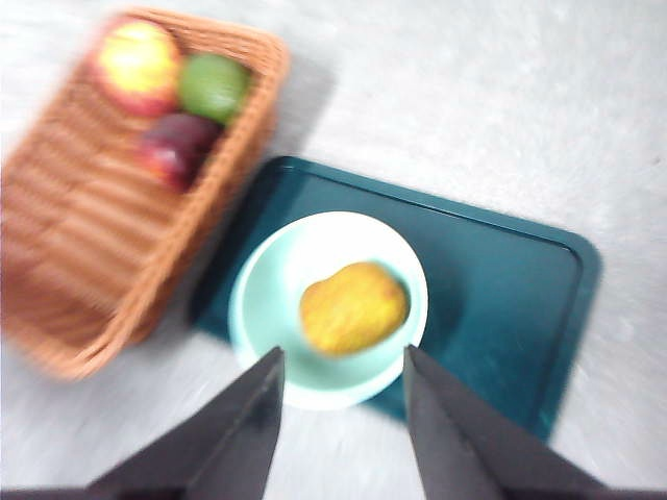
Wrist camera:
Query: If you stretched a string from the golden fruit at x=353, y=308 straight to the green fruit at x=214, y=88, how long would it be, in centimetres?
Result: 20.3 centimetres
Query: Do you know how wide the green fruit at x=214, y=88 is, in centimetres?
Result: 5.4 centimetres
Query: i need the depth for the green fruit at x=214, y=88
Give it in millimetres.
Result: 358 millimetres
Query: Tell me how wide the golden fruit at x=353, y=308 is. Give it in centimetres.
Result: 6.9 centimetres
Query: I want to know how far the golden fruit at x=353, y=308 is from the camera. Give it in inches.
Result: 11.3 inches
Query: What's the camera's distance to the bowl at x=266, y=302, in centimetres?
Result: 31.4 centimetres
